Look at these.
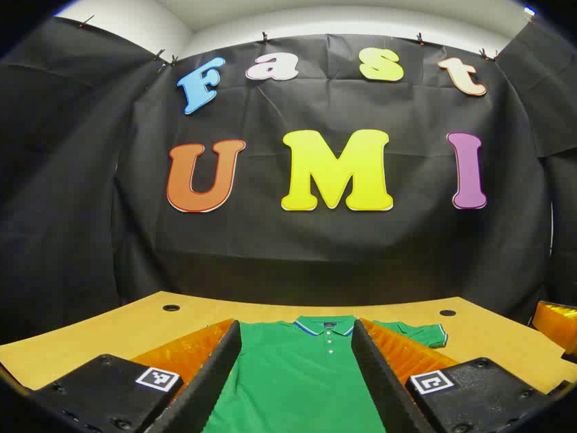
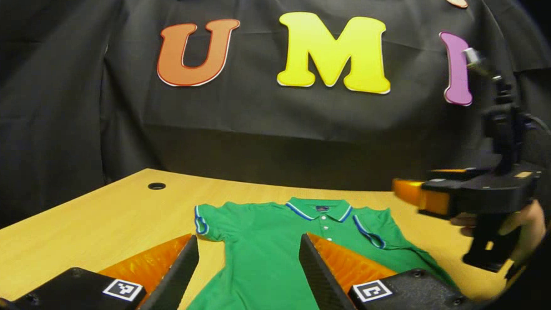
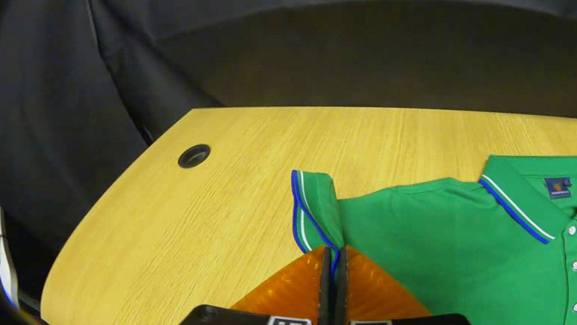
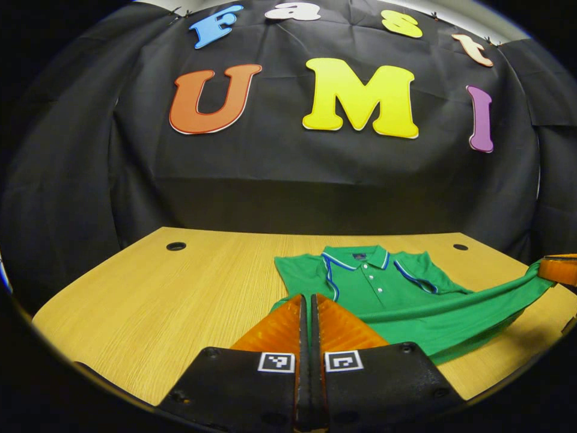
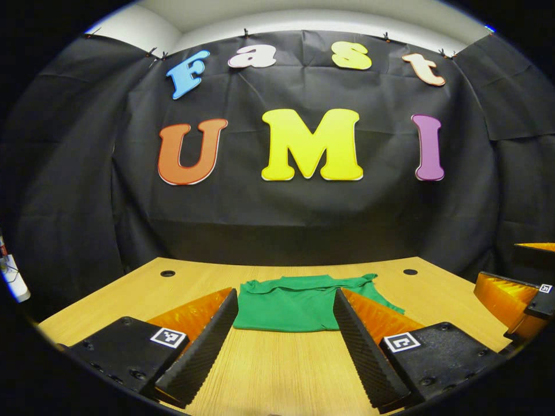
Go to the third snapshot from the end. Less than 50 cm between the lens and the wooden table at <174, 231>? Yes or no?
Yes.
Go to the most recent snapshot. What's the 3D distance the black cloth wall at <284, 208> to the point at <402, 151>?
They're about 47.9 cm apart.
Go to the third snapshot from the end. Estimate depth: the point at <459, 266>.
About 11.9 cm.
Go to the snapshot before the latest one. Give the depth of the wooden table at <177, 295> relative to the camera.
The wooden table at <177, 295> sits about 26.0 cm away.
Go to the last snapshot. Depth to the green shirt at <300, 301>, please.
Maybe 38.5 cm.
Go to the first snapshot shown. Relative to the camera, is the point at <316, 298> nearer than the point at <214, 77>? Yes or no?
Yes.
